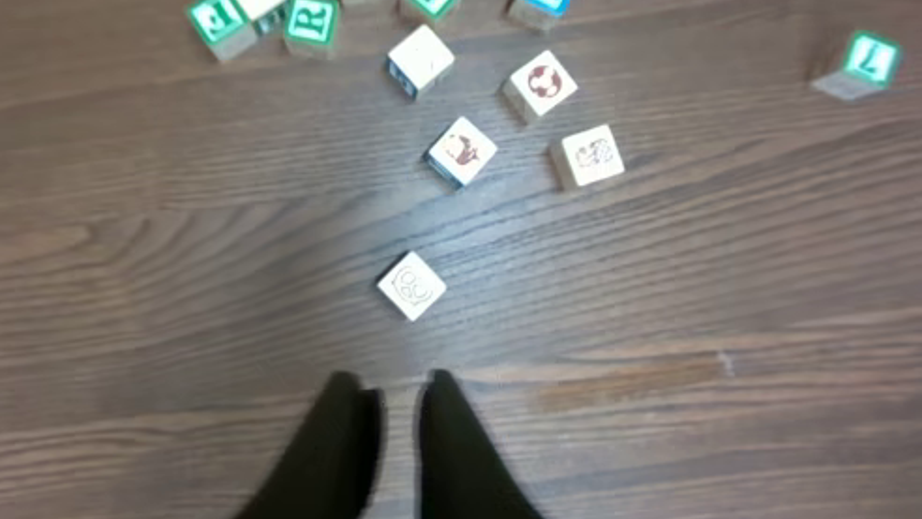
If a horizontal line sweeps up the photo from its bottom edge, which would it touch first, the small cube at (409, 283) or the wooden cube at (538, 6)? the small cube
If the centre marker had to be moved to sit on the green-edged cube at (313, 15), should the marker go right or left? left
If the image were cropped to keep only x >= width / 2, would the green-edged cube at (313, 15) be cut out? yes
